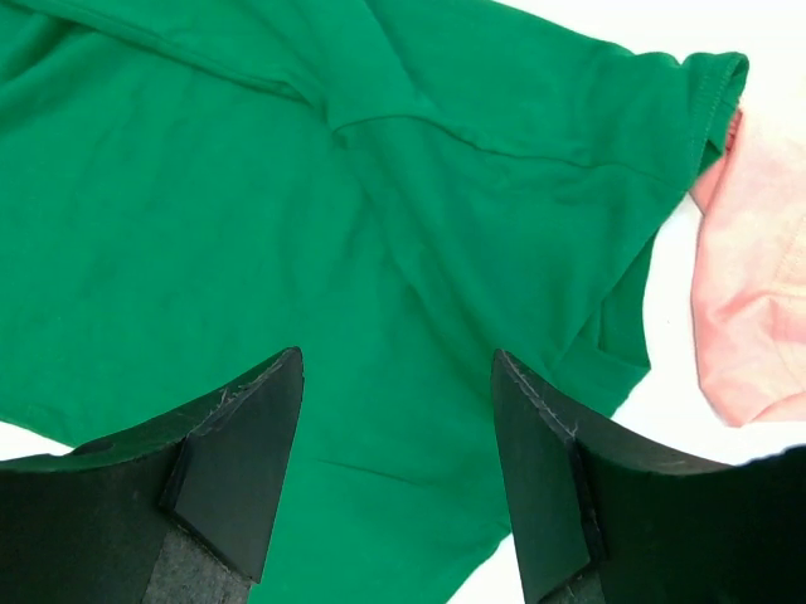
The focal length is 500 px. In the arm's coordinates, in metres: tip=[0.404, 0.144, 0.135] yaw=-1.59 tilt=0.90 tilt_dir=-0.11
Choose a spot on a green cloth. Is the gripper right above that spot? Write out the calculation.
Green cloth: at (412, 188)
Where the gripper would land: (381, 337)
Offset right in the image ≈ 0.015 m
Offset up in the image ≈ 0.079 m
Image right, in the arm's axes = (cos(yaw), sin(yaw)) = (cos(-1.59), sin(-1.59)) = (-0.019, -1.000)
Image up, in the arm's axes = (-sin(yaw), cos(yaw)) = (1.000, -0.019)
Move = offset right · image right + offset up · image up = 0.015 · (-0.019, -1.000) + 0.079 · (1.000, -0.019) = (0.079, -0.017) m
Target = tip + move = (0.404, 0.144) + (0.079, -0.017) = (0.483, 0.127) m
Distance to move = √(0.079² + (-0.017)²) = 0.081 m
Lined up (within 0.02 m)? 0.081 ≥ 0.02, so no
